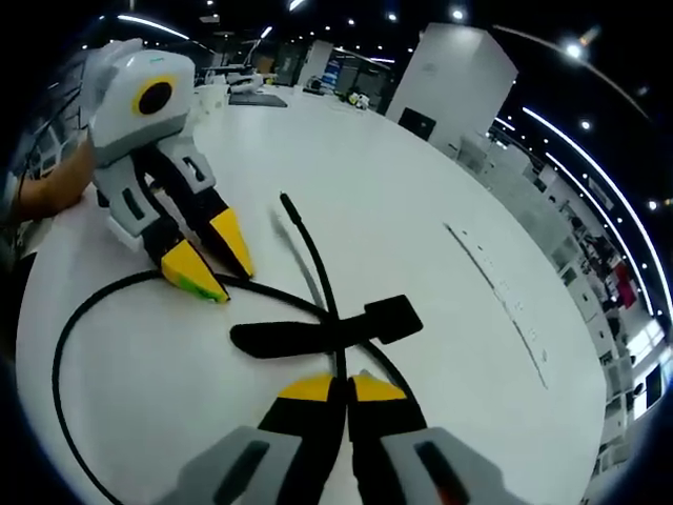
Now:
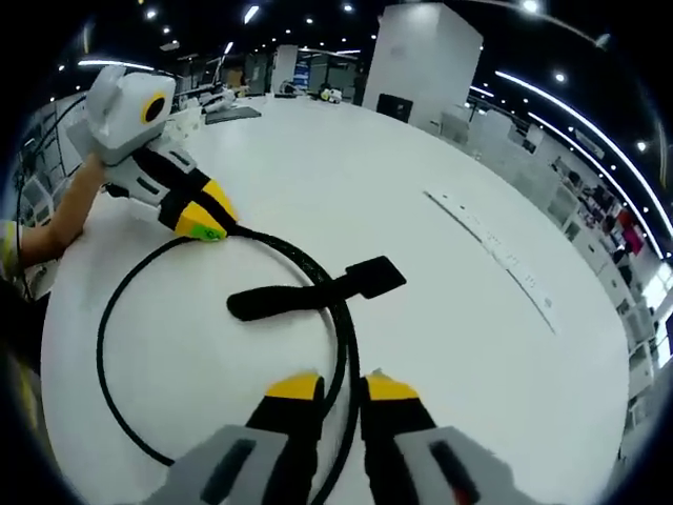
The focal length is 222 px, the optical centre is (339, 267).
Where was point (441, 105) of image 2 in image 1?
[462, 130]
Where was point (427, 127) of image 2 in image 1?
[445, 149]
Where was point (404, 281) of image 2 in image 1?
[421, 326]
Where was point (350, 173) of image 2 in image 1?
[375, 190]
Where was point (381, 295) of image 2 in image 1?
[398, 340]
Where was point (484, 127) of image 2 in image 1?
[500, 160]
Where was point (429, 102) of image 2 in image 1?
[451, 125]
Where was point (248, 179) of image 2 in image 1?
[267, 176]
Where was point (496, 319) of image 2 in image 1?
[497, 372]
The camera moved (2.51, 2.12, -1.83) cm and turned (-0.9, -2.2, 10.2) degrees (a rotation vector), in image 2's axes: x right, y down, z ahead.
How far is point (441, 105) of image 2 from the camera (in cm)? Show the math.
Match in image 1: (462, 130)
Lens distortion: too large to triangulate
Estimated depth ≈ 206.6 cm
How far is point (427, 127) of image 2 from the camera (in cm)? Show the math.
Match in image 1: (445, 149)
Lens distortion: too large to triangulate
Estimated depth ≈ 220.1 cm
